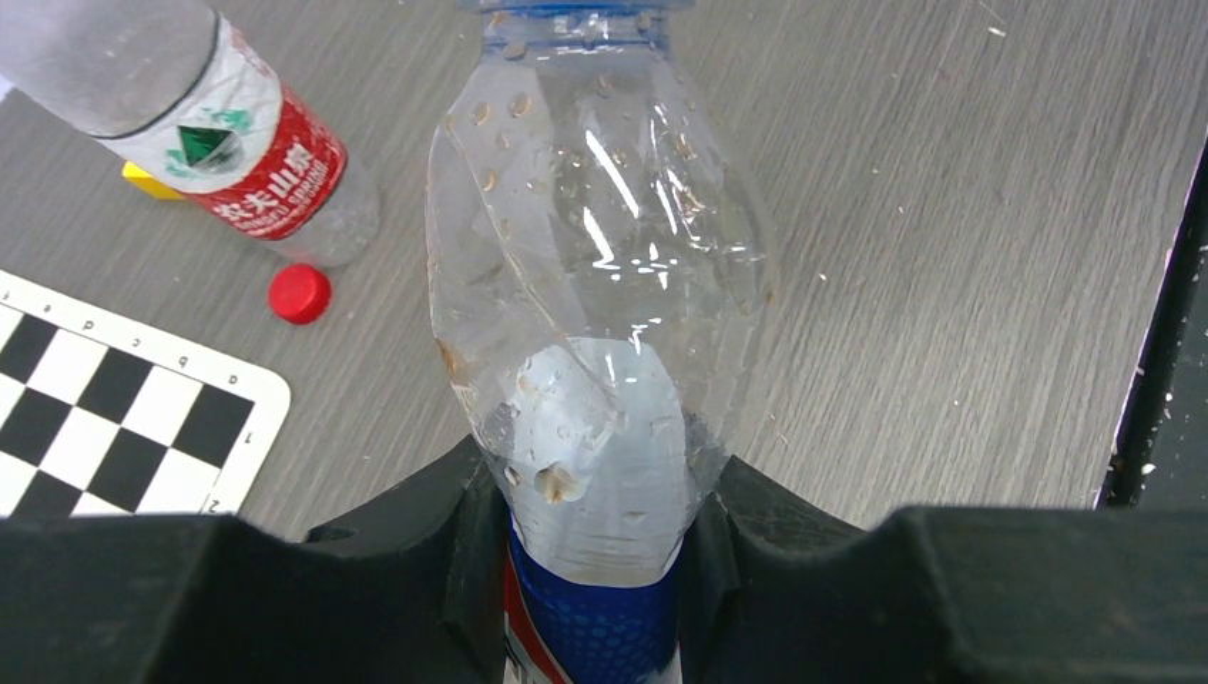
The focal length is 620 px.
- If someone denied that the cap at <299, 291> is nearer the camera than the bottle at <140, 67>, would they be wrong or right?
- Right
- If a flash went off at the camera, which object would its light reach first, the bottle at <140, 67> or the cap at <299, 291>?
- The bottle
